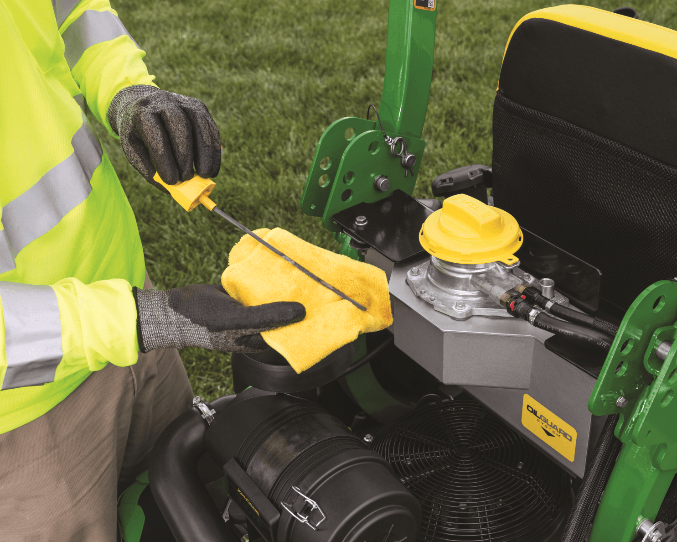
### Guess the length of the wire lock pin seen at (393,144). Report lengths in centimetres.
close to 12 cm

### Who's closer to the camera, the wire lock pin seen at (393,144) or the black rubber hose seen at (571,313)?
I'd say the black rubber hose.

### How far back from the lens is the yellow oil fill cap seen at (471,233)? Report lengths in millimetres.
Maybe 1147 mm.

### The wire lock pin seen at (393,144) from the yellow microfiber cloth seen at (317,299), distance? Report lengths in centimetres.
Roughly 30 cm in a straight line.

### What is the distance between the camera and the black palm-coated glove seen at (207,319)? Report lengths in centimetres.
The black palm-coated glove seen at (207,319) sits about 112 cm away.

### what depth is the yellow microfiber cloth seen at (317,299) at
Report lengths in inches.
45 in, roughly.

